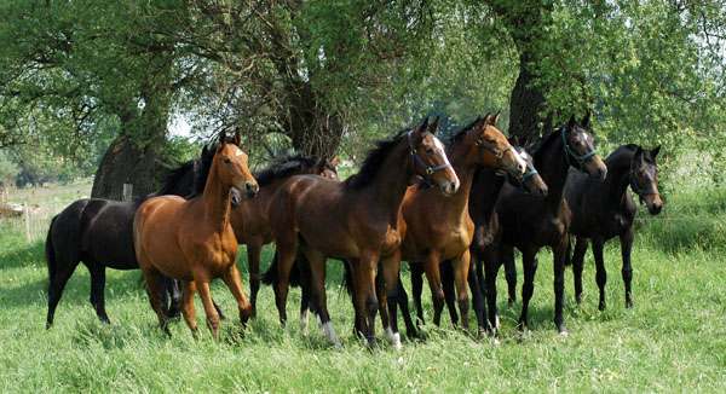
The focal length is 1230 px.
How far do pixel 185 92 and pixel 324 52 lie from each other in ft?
23.5

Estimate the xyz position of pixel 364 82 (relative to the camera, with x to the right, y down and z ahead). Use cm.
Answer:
(4, -257, 2761)

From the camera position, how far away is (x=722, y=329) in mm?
11773

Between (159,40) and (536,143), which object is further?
(159,40)

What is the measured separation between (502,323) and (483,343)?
354cm

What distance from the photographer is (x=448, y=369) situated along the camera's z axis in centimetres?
939

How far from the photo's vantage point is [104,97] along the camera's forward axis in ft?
91.6

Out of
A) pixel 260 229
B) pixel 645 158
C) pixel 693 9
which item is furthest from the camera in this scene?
pixel 693 9

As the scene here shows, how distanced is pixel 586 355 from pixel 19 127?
108 feet

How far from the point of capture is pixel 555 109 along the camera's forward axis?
65.0 feet

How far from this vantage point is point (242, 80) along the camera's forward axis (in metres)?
25.6

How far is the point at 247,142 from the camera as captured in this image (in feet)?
86.9

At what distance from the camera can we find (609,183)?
15.6 metres

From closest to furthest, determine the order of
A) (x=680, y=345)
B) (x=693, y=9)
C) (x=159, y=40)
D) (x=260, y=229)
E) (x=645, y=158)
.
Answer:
(x=680, y=345)
(x=645, y=158)
(x=260, y=229)
(x=693, y=9)
(x=159, y=40)

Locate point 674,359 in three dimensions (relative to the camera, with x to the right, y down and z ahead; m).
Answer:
(2.49, 1.30, 9.83)

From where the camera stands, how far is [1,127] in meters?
38.7

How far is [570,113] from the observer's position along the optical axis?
67.9 feet

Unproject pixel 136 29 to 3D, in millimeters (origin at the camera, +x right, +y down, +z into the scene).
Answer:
(-4886, -3609, 26484)

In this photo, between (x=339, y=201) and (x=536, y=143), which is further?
(x=536, y=143)

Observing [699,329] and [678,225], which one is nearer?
[699,329]

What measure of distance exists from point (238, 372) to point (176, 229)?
3.13 m

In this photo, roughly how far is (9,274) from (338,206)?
1753cm

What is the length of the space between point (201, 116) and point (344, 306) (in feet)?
36.4
